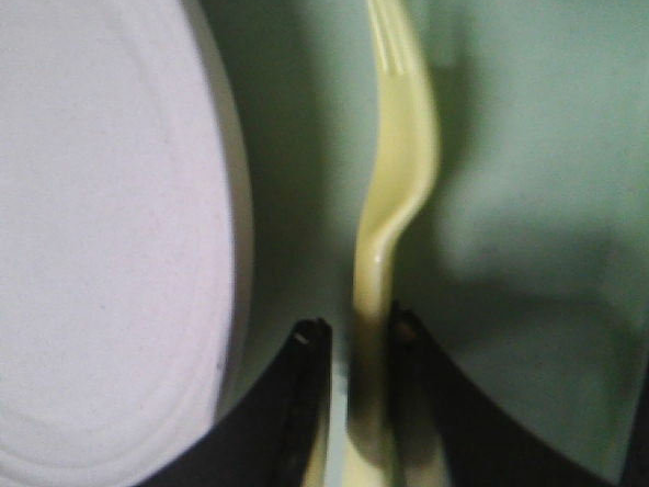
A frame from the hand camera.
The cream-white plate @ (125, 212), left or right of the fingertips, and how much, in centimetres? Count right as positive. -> -6.6
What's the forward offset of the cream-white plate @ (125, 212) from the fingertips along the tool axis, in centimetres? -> 4.4
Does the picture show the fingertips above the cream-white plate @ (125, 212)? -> no
